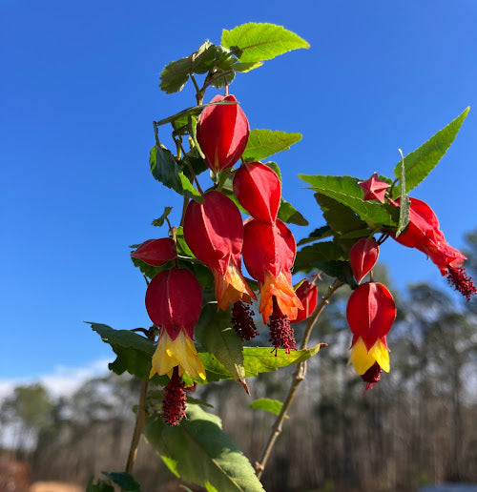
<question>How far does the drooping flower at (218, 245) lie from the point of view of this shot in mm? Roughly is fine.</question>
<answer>264</answer>
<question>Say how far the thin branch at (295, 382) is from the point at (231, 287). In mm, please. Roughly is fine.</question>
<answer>100</answer>
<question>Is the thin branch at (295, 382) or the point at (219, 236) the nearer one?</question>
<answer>point at (219, 236)</answer>
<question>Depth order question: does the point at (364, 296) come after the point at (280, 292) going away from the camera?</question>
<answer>yes</answer>
